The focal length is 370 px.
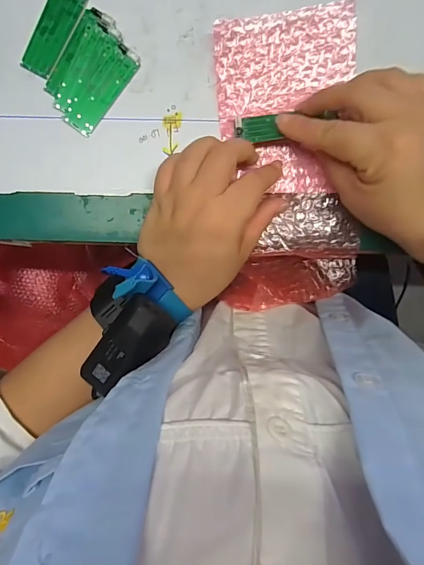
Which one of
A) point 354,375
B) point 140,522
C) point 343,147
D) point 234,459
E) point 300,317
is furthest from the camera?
point 300,317

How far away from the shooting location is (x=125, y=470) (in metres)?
0.156

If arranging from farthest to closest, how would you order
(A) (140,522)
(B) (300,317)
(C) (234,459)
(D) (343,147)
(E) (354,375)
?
(B) (300,317) → (D) (343,147) → (E) (354,375) → (C) (234,459) → (A) (140,522)

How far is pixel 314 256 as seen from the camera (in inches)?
12.26

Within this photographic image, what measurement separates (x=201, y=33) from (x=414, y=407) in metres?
0.287

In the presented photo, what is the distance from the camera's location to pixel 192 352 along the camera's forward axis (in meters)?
0.234

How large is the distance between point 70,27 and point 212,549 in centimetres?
34.5

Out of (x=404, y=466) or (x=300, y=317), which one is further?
(x=300, y=317)

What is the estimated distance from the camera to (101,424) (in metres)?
0.176

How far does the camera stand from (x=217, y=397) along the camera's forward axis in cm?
18.5

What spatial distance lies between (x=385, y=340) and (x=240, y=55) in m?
0.225

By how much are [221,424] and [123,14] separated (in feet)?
0.996

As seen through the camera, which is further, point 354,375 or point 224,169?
point 224,169

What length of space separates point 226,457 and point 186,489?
2.1cm

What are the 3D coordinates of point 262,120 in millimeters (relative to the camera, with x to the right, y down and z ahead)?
(38, -124, 284)

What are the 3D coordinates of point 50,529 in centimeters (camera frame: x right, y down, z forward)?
(-6.2, 9.4, 14.0)

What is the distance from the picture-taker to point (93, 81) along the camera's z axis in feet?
0.909

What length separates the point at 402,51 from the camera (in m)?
0.294

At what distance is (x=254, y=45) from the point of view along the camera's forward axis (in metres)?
0.274

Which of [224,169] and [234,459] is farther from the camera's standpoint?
[224,169]

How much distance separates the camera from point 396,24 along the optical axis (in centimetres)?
29.0

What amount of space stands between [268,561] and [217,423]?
0.051 meters

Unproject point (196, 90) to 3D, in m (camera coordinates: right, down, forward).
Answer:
(-0.013, -0.152, 0.287)
